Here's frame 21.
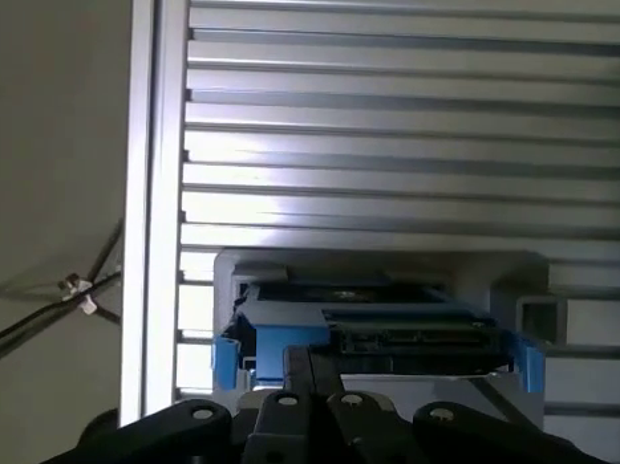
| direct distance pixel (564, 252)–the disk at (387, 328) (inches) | 8.2 |
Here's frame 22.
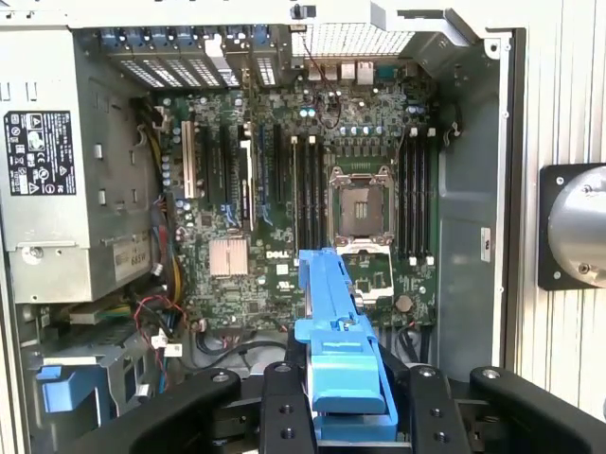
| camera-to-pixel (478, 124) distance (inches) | 13.7 |
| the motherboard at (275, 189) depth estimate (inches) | 17.4 |
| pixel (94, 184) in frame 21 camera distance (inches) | 44.3 |
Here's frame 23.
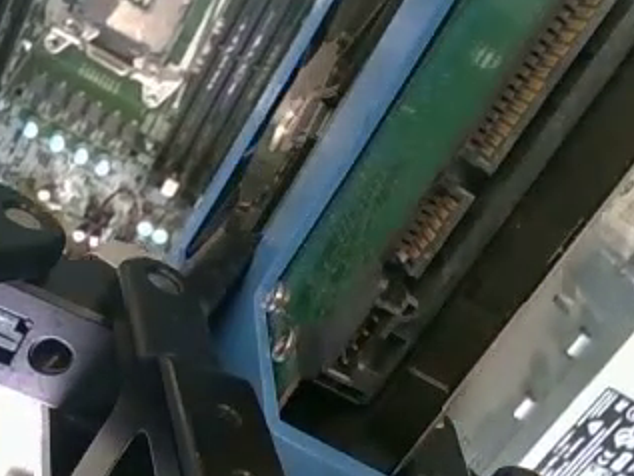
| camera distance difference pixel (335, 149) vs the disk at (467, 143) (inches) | 1.0 |
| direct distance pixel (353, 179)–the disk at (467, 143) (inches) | 0.9 |
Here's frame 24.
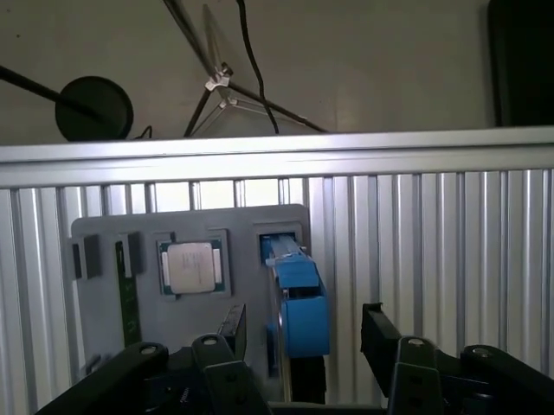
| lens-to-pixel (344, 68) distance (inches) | 44.0 |
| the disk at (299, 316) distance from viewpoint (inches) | 5.9 |
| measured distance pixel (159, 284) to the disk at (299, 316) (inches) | 7.1 |
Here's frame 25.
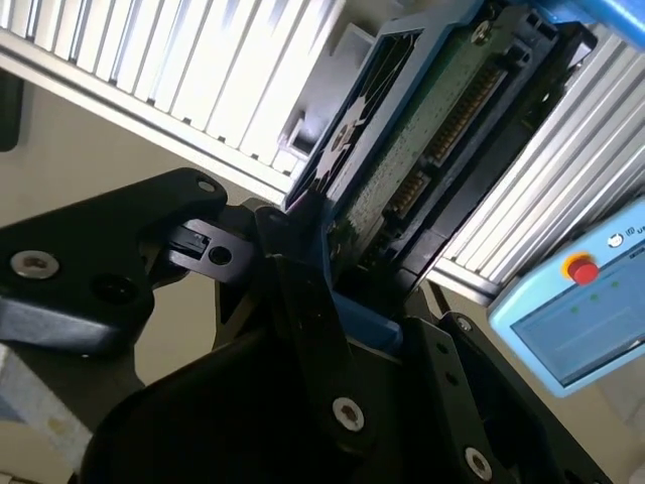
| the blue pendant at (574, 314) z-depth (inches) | 20.0 |
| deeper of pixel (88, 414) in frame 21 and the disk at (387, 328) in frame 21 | pixel (88, 414) in frame 21 |
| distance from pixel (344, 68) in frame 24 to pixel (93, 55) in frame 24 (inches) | 32.3 |
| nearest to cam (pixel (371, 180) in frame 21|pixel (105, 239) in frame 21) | pixel (371, 180) in frame 21 |
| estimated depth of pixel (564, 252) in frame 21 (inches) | 14.1 |
